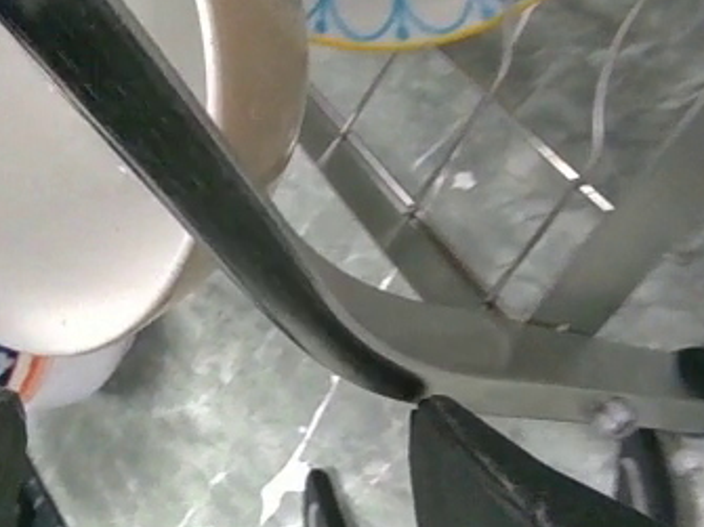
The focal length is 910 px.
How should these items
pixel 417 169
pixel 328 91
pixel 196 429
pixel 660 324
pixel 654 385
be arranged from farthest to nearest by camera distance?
pixel 196 429 → pixel 328 91 → pixel 417 169 → pixel 660 324 → pixel 654 385

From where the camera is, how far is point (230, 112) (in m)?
0.144

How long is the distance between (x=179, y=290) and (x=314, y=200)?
7.74 inches

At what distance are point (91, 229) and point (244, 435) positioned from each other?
206 mm

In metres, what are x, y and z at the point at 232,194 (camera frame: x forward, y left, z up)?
(0.101, 0.014, 0.008)

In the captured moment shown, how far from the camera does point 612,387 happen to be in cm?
19.7

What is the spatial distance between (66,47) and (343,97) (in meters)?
0.275

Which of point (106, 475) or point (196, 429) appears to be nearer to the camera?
point (196, 429)

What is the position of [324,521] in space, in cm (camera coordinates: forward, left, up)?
(31.8, 1.0, -9.1)

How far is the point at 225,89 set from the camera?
142 mm

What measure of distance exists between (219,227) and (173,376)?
1.025 ft

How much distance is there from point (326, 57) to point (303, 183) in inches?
1.97

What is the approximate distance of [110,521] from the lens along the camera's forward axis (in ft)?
1.395

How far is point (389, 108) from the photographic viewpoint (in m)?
0.335

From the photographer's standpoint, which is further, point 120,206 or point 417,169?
point 417,169

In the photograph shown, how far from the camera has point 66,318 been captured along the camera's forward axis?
17.2 centimetres

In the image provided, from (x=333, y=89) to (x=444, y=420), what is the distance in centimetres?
24.7

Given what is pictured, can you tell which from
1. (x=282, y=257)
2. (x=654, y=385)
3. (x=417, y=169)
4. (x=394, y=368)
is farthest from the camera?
(x=417, y=169)

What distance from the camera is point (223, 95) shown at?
0.467 feet

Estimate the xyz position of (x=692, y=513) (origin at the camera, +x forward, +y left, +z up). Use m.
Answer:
(0.243, -0.087, -0.065)

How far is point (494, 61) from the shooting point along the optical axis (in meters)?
0.306

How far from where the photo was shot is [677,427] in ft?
0.737

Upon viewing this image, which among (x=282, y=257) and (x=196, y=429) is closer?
(x=282, y=257)
